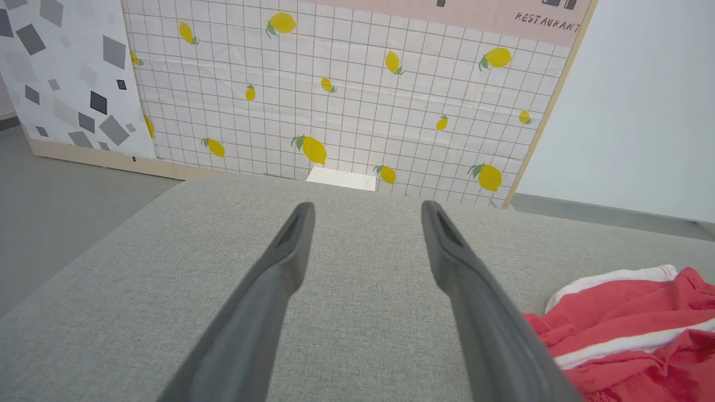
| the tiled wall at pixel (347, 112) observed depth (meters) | 0.87 |
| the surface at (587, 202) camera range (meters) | 1.13 |
